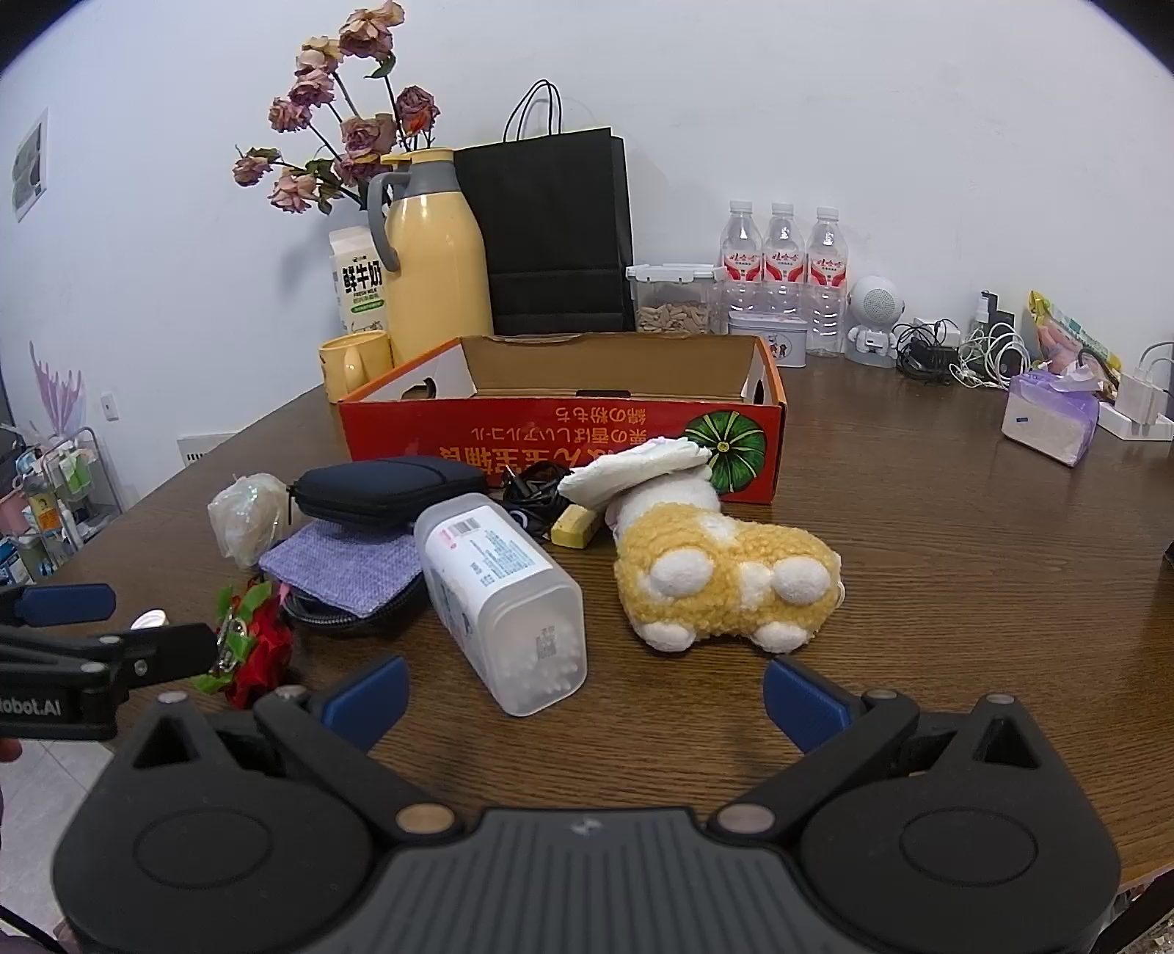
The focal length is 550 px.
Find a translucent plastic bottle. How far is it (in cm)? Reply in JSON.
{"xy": [511, 607], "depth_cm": 18.8}
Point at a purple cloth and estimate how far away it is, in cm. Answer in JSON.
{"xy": [348, 568], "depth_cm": 26.1}
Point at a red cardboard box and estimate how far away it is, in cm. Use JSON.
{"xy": [495, 405], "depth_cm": 36.0}
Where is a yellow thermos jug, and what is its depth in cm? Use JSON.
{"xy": [430, 243], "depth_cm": 57.1}
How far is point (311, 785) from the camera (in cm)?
6.5
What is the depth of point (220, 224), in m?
0.840
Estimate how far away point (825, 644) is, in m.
0.241
